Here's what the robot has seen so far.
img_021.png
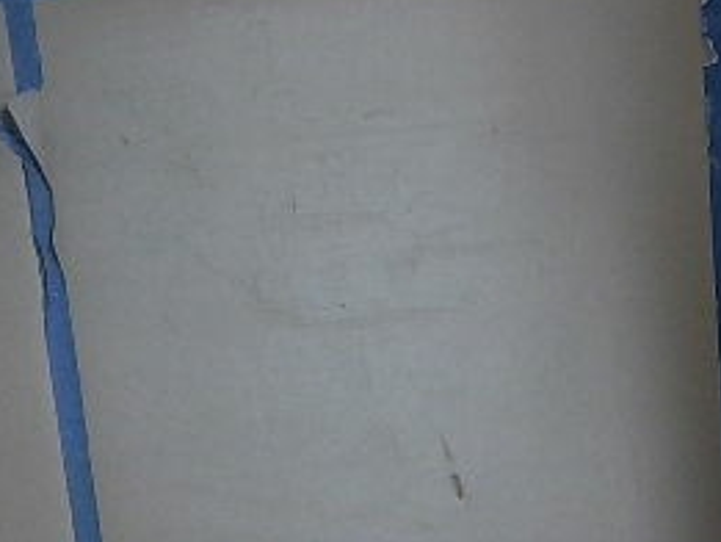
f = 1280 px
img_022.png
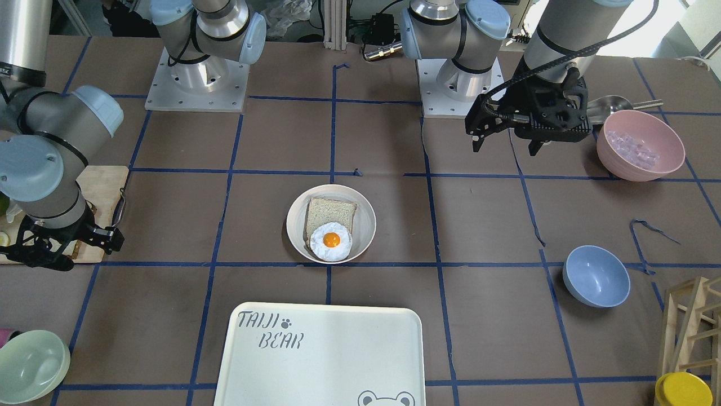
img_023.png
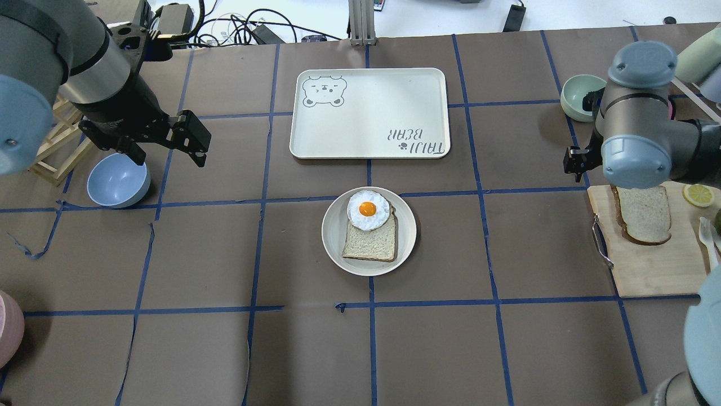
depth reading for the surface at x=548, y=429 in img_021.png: 472 millimetres
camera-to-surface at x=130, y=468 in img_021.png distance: 501 millimetres
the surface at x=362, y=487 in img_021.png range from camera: 489 millimetres
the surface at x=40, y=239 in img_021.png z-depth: 483 millimetres
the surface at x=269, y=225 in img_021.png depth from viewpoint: 468 millimetres
